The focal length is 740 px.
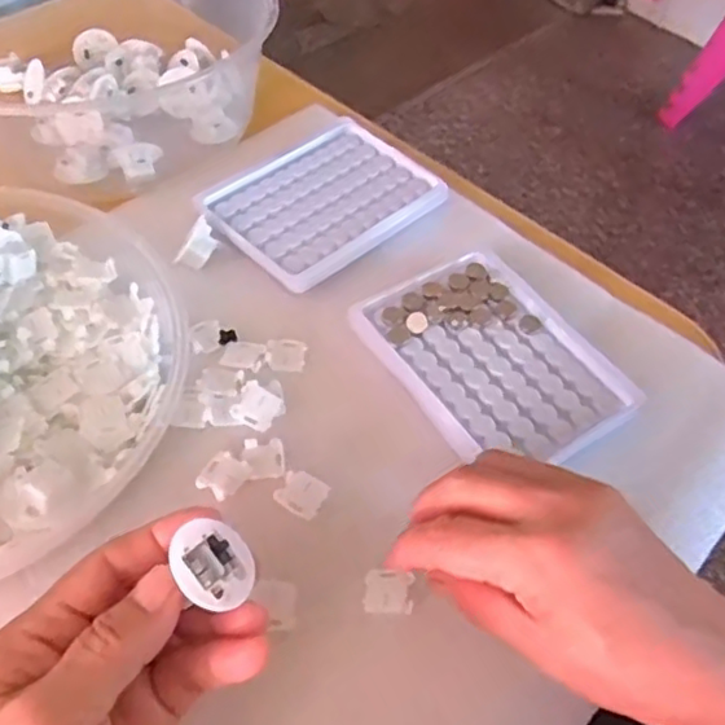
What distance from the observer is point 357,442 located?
0.360 meters

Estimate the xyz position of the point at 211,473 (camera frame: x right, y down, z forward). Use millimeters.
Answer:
(-71, 52, 350)

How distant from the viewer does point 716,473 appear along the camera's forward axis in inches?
14.80

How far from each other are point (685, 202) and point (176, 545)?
170.0cm

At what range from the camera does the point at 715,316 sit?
1472mm

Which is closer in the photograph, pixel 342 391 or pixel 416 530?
pixel 416 530

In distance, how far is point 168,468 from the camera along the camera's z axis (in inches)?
13.78

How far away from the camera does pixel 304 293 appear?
413mm

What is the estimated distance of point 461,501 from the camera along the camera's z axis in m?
0.281

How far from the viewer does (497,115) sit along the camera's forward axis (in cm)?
177.8

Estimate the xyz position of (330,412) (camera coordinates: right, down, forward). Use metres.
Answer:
(-0.016, 0.025, 0.371)

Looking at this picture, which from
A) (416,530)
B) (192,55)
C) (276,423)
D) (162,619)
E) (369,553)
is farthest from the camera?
(192,55)

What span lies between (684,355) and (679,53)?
1.962 metres

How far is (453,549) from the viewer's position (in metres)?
0.270

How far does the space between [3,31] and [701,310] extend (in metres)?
1.339

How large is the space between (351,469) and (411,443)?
31 mm

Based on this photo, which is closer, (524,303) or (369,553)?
(369,553)

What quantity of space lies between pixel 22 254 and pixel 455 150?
1459 millimetres

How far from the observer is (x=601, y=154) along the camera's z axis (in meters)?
1.721

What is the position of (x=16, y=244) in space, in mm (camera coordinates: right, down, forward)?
(-177, -60, 377)

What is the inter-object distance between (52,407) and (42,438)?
1.7cm

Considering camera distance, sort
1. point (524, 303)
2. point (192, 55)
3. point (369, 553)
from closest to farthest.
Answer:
1. point (369, 553)
2. point (524, 303)
3. point (192, 55)

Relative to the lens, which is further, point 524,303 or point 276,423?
point 524,303
